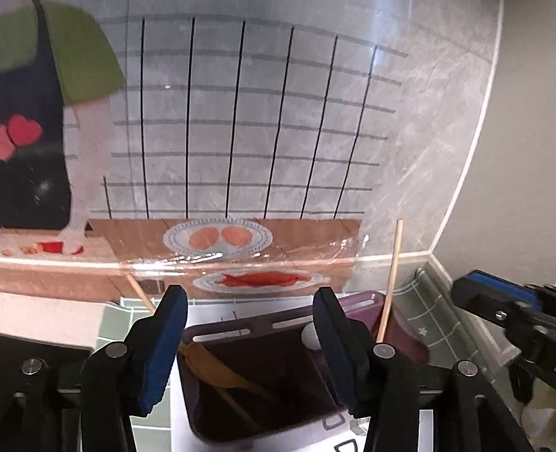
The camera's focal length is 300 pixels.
Please verify whether the lens is less than 20 in from the spot at pixel (x=321, y=22).
=> yes
Please verify whether the lens is less than 6 in from the spot at pixel (x=245, y=311).
=> no
Please verify whether the lens is less than 6 in from the spot at pixel (x=19, y=335).
=> no
Please verify whether the lens is less than 4.7 in from the spot at pixel (x=477, y=83).
=> no
Please verify whether the lens is less than 5 in from the spot at pixel (x=96, y=207).
=> no
Please verify whether the lens is less than 3 in from the spot at pixel (x=71, y=106).
=> no
